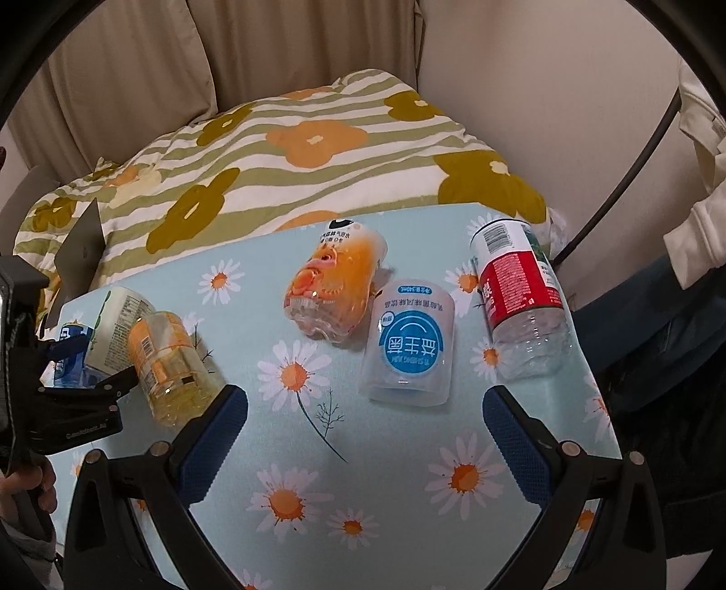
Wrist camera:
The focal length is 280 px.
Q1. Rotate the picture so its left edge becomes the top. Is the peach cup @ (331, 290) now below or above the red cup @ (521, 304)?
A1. above

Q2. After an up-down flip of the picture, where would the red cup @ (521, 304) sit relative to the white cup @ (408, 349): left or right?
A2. right

